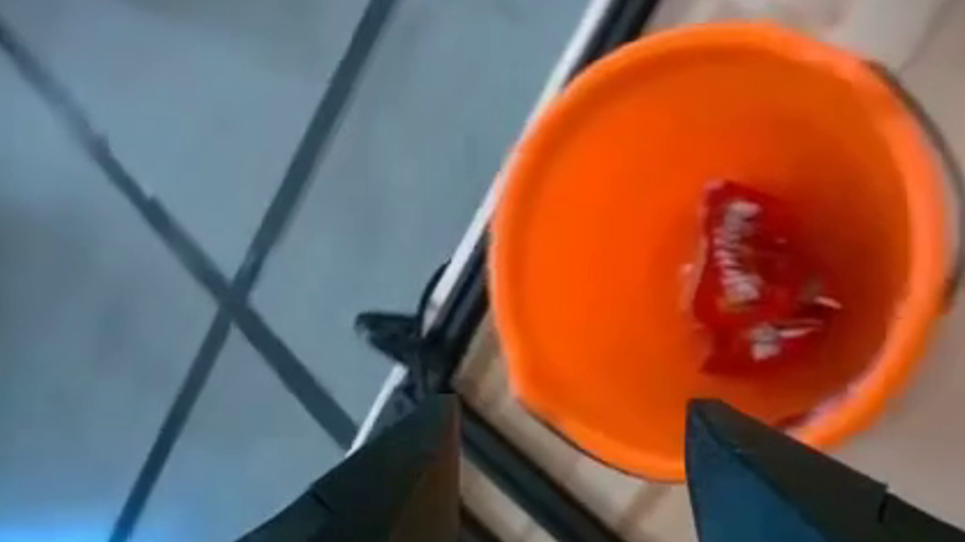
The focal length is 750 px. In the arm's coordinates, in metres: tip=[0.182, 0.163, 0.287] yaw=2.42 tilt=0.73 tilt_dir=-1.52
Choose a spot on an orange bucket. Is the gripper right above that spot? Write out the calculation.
Orange bucket: pixel (720, 246)
Where the gripper would land: (811, 417)
Gap right in the picture: about -0.051 m
Gap up in the picture: about 0.081 m
Picture right, in the arm's axes = (cos(yaw), sin(yaw)) = (cos(2.42), sin(2.42)) = (-0.751, 0.661)
Picture up, in the arm's axes = (-sin(yaw), cos(yaw)) = (-0.661, -0.751)
Move = gap right * picture right + gap up * picture up = -0.051 * (-0.751, 0.661) + 0.081 * (-0.661, -0.751) = (-0.015, -0.095) m
Goal = tip + move = (0.182, 0.163) + (-0.015, -0.095) = (0.167, 0.068) m
Distance to move = sqrt((-0.015)^2 + (-0.095)^2) = 0.096 m
Lined up (within 0.02 m)? 0.096 >= 0.02, so no
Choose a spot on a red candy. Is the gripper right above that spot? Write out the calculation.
Red candy: pixel (755, 281)
Where the gripper would land: (811, 417)
Gap right in the picture: about -0.036 m
Gap up in the picture: about 0.062 m
Picture right, in the arm's axes = (cos(yaw), sin(yaw)) = (cos(2.42), sin(2.42)) = (-0.751, 0.661)
Picture up, in the arm's axes = (-sin(yaw), cos(yaw)) = (-0.661, -0.751)
Move = gap right * picture right + gap up * picture up = -0.036 * (-0.751, 0.661) + 0.062 * (-0.661, -0.751) = (-0.014, -0.070) m
Goal = tip + move = (0.182, 0.163) + (-0.014, -0.070) = (0.168, 0.093) m
Distance to move = sqrt((-0.014)^2 + (-0.070)^2) = 0.071 m
Lined up (within 0.02 m)? 0.071 >= 0.02, so no
